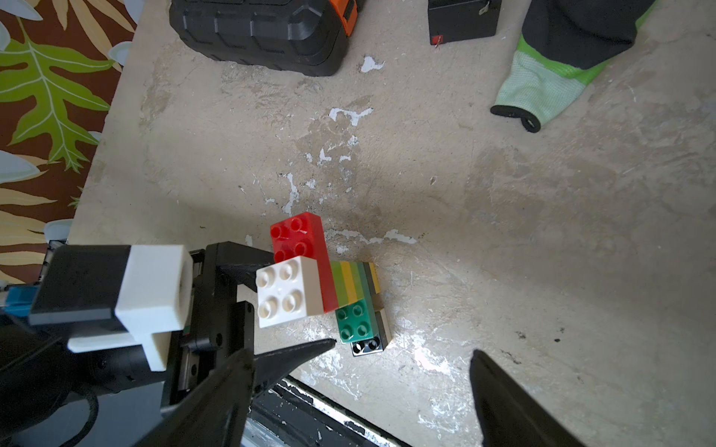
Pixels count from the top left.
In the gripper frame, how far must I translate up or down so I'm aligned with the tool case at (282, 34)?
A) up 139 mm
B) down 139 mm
A
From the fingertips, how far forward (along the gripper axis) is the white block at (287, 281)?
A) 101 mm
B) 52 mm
B
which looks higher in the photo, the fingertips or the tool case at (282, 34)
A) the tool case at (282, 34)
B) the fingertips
A
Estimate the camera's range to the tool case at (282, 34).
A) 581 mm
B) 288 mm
B
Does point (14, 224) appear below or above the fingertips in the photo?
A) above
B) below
A
